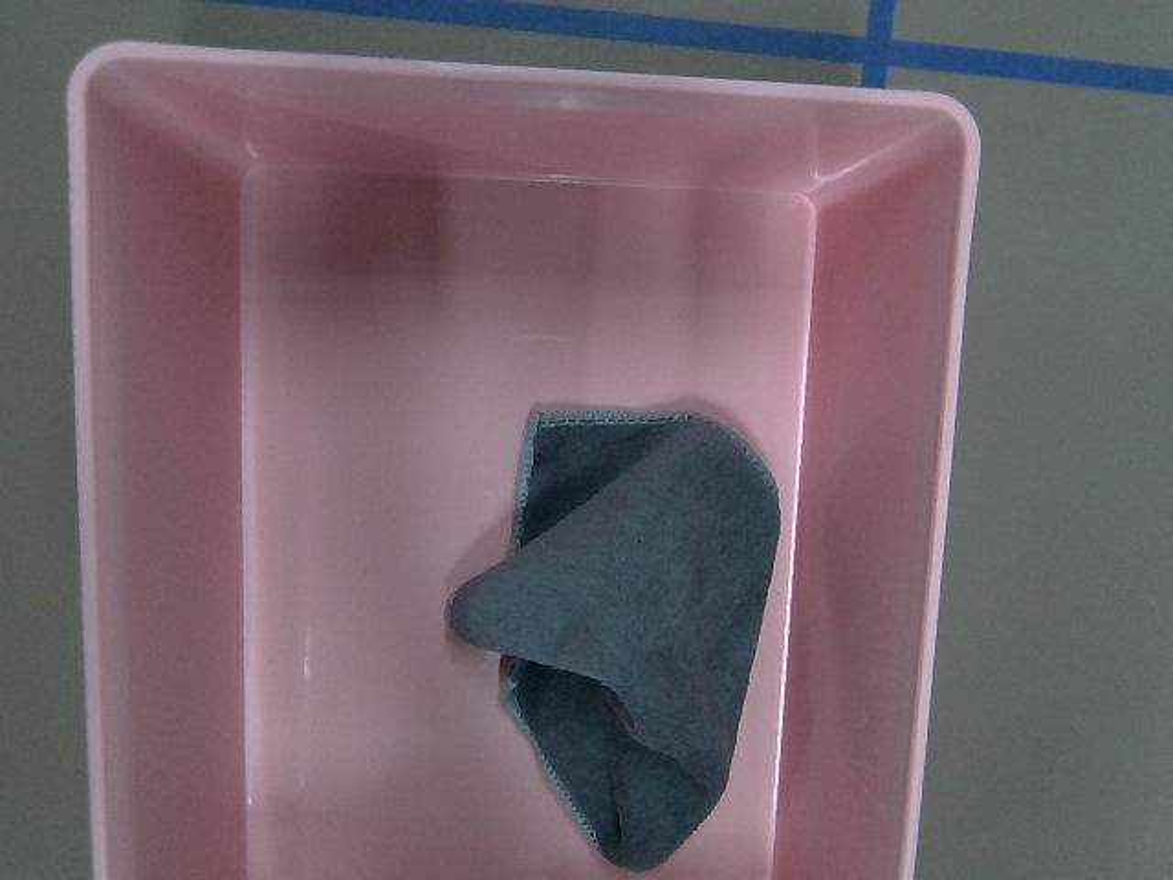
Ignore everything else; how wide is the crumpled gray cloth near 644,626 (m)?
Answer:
0.124
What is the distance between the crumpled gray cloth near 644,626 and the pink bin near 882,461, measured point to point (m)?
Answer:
0.100
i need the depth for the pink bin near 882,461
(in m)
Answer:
0.288
